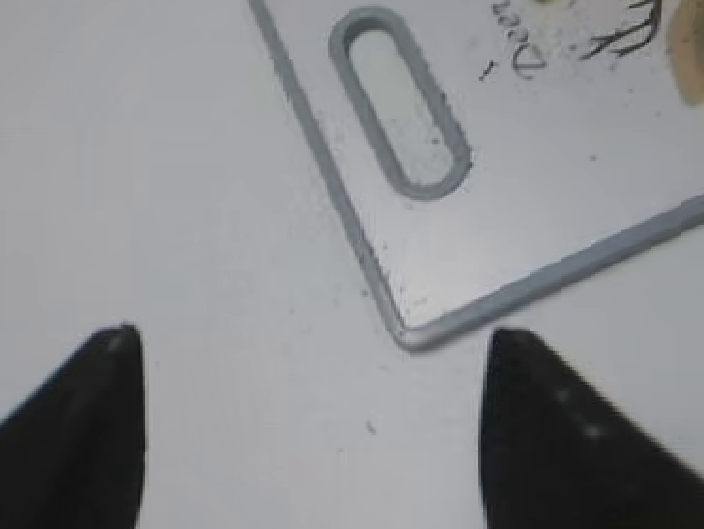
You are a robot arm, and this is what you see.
Q1. how much distance between gripper fingers and the cutting board at (508,142)
Round it.
A1. 32 centimetres

